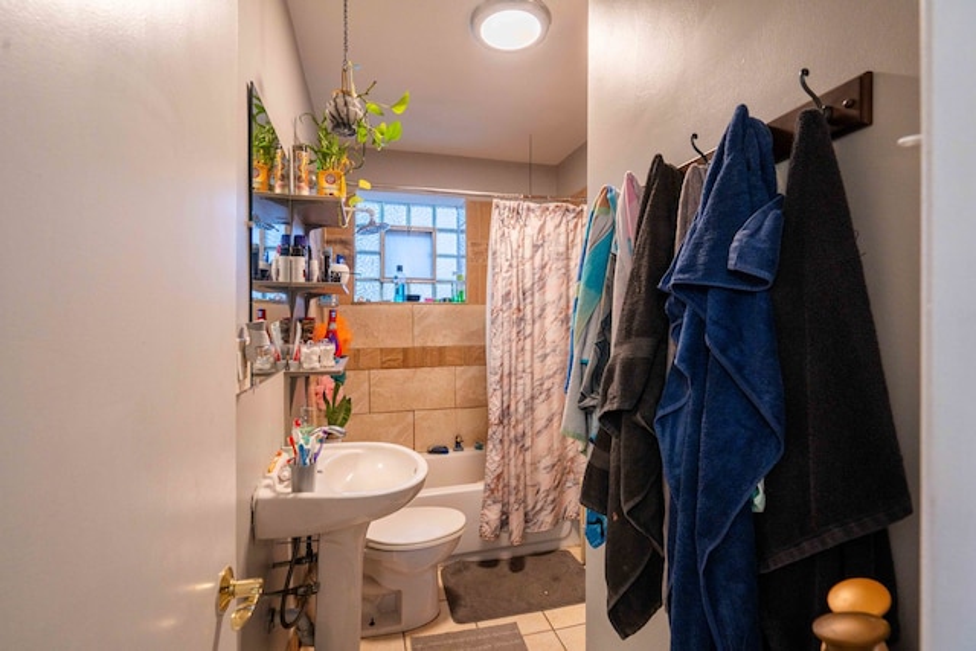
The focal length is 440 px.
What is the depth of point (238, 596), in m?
0.678
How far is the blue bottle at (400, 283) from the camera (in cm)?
330.7
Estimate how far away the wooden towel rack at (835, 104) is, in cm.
67.0
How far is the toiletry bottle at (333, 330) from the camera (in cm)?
209.0
